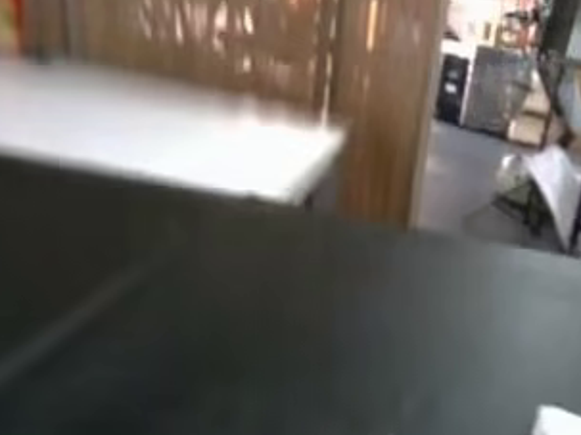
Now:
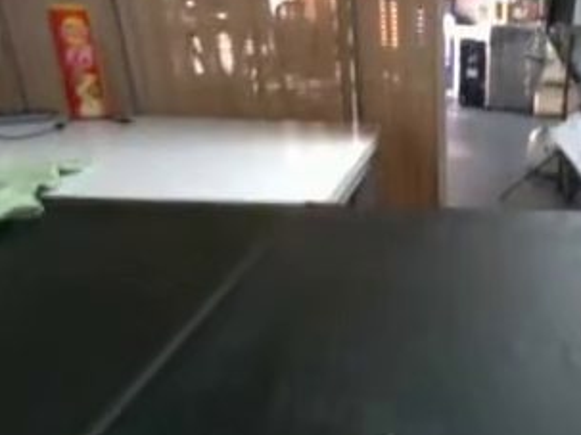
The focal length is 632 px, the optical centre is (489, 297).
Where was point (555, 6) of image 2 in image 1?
[549, 34]
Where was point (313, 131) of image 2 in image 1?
[275, 116]
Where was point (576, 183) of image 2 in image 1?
[543, 216]
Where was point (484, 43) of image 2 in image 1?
[467, 60]
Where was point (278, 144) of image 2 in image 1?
[232, 122]
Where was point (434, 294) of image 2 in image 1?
[406, 359]
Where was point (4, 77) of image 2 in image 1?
out of view
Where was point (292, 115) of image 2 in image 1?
[253, 93]
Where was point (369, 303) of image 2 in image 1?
[311, 363]
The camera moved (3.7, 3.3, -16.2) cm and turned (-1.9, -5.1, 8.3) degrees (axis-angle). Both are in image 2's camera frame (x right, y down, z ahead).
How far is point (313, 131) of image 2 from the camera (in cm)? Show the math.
Same point in image 1: (275, 116)
Lens distortion: small
Without the rotation = (275, 116) rotated by (1.9, 5.1, -8.3) degrees = (310, 127)
Shift in y = 127 − 131 = -4 px, too small to triangulate
Depth by eye ≈ 120.8 cm
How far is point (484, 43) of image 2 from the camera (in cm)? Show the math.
Same point in image 1: (467, 60)
Lens distortion: small
Without the rotation = (467, 60) rotated by (1.9, 5.1, -8.3) degrees = (487, 38)
Shift in y = 38 − 43 = -5 px, too small to triangulate
Depth by eye ≈ 623.4 cm
